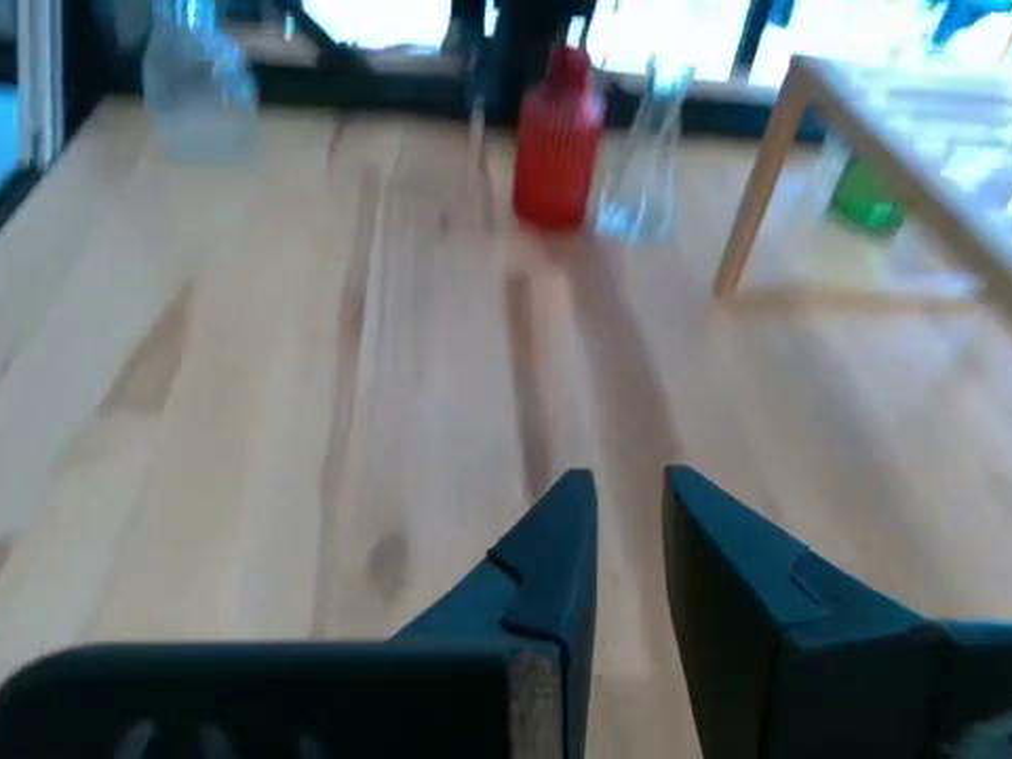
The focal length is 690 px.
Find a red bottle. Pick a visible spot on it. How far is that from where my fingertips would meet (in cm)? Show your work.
Where the fingertips would meet: at (632, 497), depth ≈ 10.9 cm
Red bottle: at (563, 104), depth ≈ 46.2 cm
Forward = object depth − fingertip depth = 46.2 − 10.9 = 35.3 cm
Right of the fingertips ≈ -1.2 cm
Down from the fingertips ≈ -20.6 cm
Straight-line distance = √(forward² + right² + down²) = √(35.3² + (-1.2)² + (-20.6)²) = 40.9 cm
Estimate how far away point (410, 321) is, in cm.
42.4
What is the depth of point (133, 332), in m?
0.386
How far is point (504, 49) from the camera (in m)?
0.579
